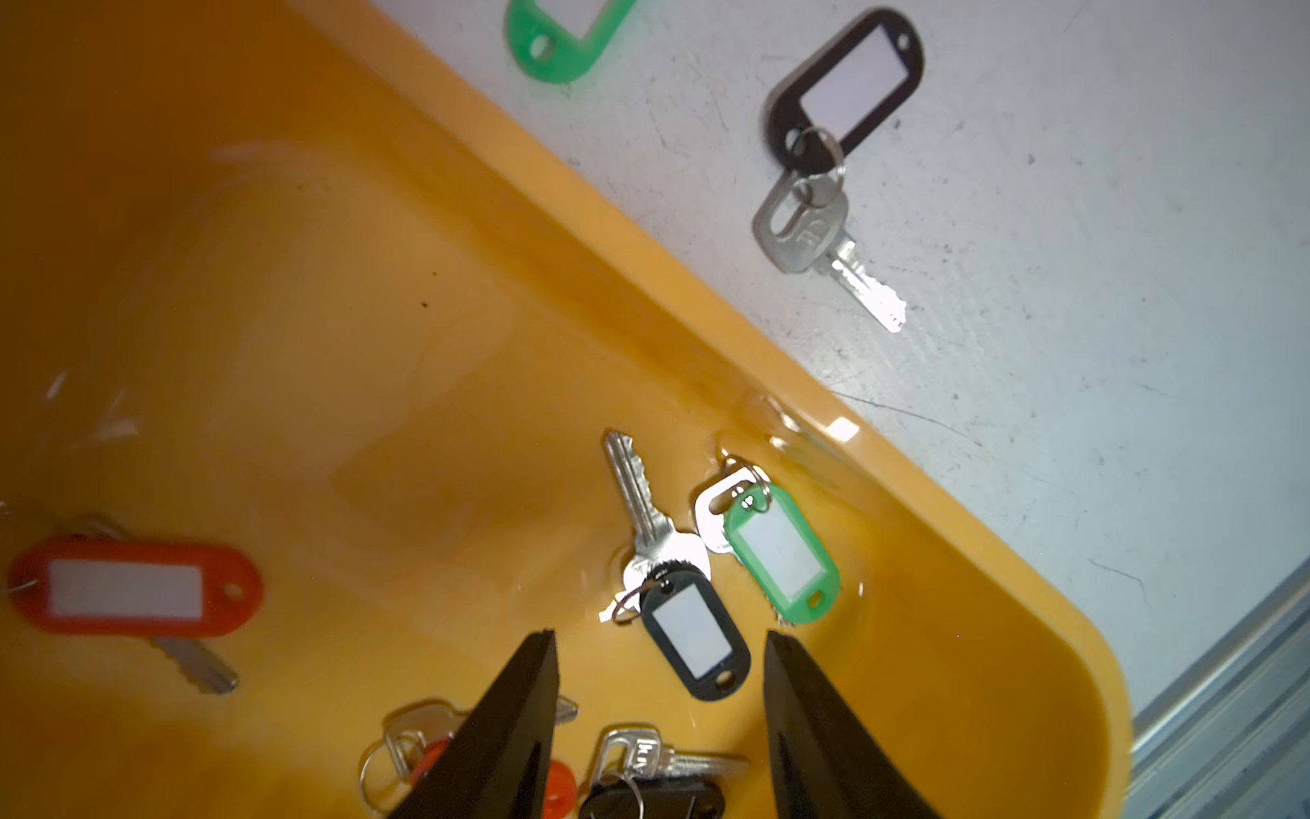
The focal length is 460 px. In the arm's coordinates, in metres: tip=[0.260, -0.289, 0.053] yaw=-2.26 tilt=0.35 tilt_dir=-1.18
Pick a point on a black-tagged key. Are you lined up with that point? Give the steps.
Black-tagged key: at (684, 615)
Going straight down, the gripper lands at: (635, 569)
Error right in the image ≈ 0.014 m
Error up in the image ≈ -0.013 m
Image right, in the arm's axes = (cos(yaw), sin(yaw)) = (cos(-2.26), sin(-2.26)) = (-0.636, -0.772)
Image up, in the arm's axes = (-sin(yaw), cos(yaw)) = (0.772, -0.636)
Move = error right * image right + error up * image up = 0.014 * (-0.636, -0.772) + (-0.013) * (0.772, -0.636) = (-0.019, -0.003) m
Target = tip + move = (0.260, -0.289) + (-0.019, -0.003) = (0.241, -0.292) m
Length of the move = sqrt((-0.019)^2 + (-0.003)^2) = 0.019 m
Lined up (within 0.02 m)? 0.019 < 0.02, so yes
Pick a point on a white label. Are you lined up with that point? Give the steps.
White label: at (853, 89)
Going straight down, the gripper lands at: (635, 569)
Error right in the image ≈ 0.057 m
Error up in the image ≈ 0.121 m
Image right, in the arm's axes = (cos(yaw), sin(yaw)) = (cos(-2.26), sin(-2.26)) = (-0.636, -0.772)
Image up, in the arm's axes = (-sin(yaw), cos(yaw)) = (0.772, -0.636)
Move = error right * image right + error up * image up = 0.057 * (-0.636, -0.772) + 0.121 * (0.772, -0.636) = (0.057, -0.121) m
Target = tip + move = (0.260, -0.289) + (0.057, -0.121) = (0.317, -0.410) m
Length of the move = sqrt(0.057^2 + (-0.121)^2) = 0.134 m
Lined up (within 0.02 m)? 0.134 >= 0.02, so no
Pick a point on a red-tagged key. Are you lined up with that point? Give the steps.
Red-tagged key: at (129, 607)
Going straight down, the gripper lands at: (635, 569)
Error right in the image ≈ -0.120 m
Error up in the image ≈ 0.004 m
Image right, in the arm's axes = (cos(yaw), sin(yaw)) = (cos(-2.26), sin(-2.26)) = (-0.636, -0.772)
Image up, in the arm's axes = (-sin(yaw), cos(yaw)) = (0.772, -0.636)
Move = error right * image right + error up * image up = -0.120 * (-0.636, -0.772) + 0.004 * (0.772, -0.636) = (0.079, 0.090) m
Target = tip + move = (0.260, -0.289) + (0.079, 0.090) = (0.339, -0.199) m
Length of the move = sqrt(0.079^2 + 0.090^2) = 0.120 m
Lined up (within 0.02 m)? 0.120 >= 0.02, so no
